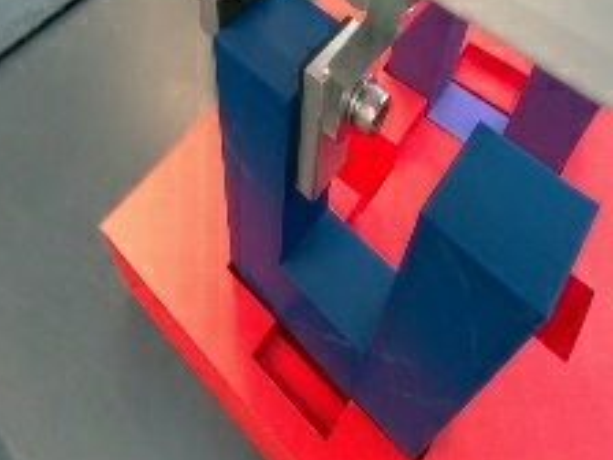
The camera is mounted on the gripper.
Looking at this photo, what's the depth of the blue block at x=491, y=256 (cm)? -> 9.4 centimeters
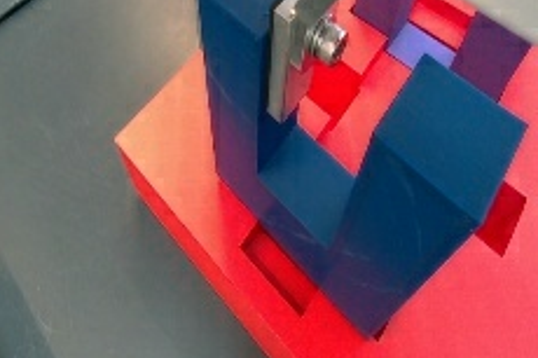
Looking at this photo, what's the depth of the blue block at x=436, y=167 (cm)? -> 9.4 centimeters
